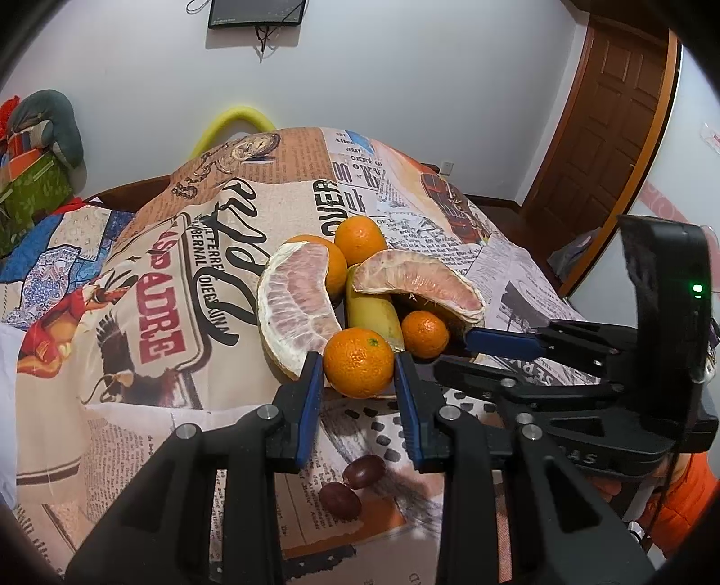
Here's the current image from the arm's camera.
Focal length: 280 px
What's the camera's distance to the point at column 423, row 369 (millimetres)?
194 millimetres

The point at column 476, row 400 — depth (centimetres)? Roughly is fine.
19 centimetres

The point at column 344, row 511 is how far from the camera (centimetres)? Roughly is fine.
12 centimetres

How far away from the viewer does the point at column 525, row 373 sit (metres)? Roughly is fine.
0.21 metres

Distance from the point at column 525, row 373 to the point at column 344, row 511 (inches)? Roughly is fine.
8 inches

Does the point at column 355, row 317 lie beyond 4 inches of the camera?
yes

